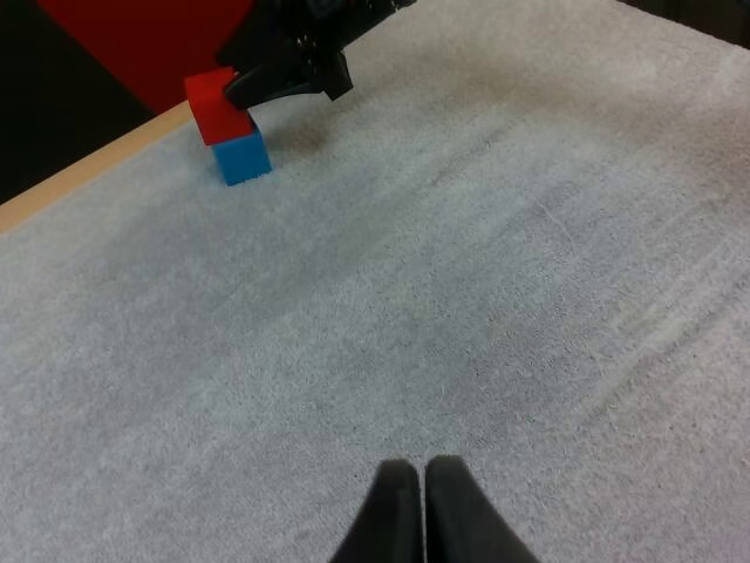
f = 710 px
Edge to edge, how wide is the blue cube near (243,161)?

~3.8 centimetres

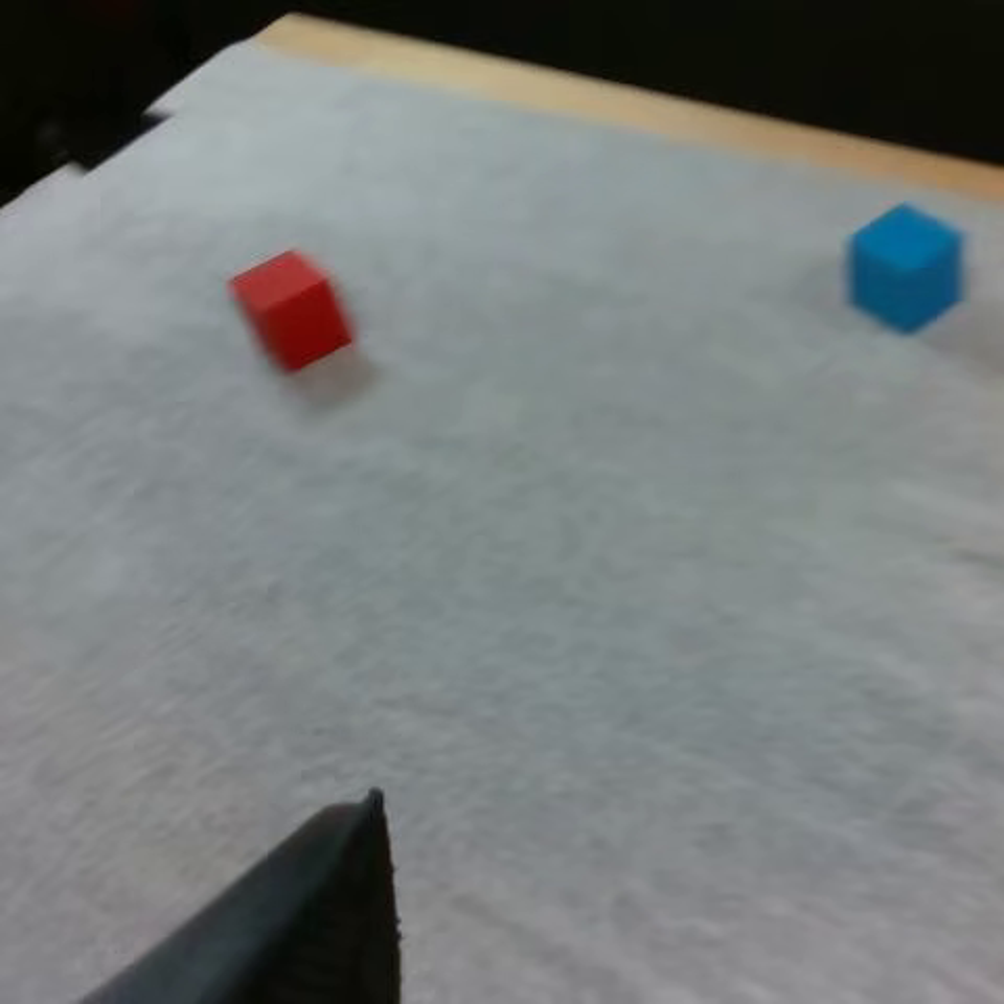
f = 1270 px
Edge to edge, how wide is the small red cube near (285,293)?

~4.1 centimetres

